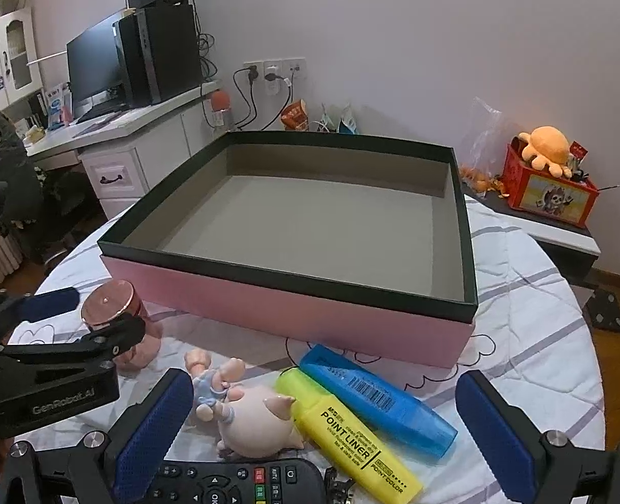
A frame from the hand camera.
(1) Quick one: depth of the remote @ column 225, row 501, in inches?
Solution: 4.4 inches
(2) what depth is the yellow marker @ column 354, row 444 at
[inches]
Solution: 5.4 inches
(3) What is the true 3D distance from the orange plush toy @ column 549, row 146 to the pig toy @ column 256, row 424, in inches?
Solution: 41.5 inches
(4) Tell me the distance between the camera and the desk @ column 134, row 137. [inches]
Solution: 31.6 inches
(5) What's the camera's distance to the worktop @ column 532, row 302, in inches?
Solution: 8.2 inches
(6) Is the pig toy @ column 256, row 424 out past 10 inches from the camera? Write 1 for yes and 0 for no.
Solution: 0
(7) Please compute the straight-line distance between the blue marker @ column 379, row 403 and the yellow marker @ column 354, row 444. [inches]
Solution: 1.1 inches
(8) How far would I have to move to get from the remote @ column 225, row 501 to the surface at column 421, row 492 in a straight line, in inches?
Solution: 4.0 inches
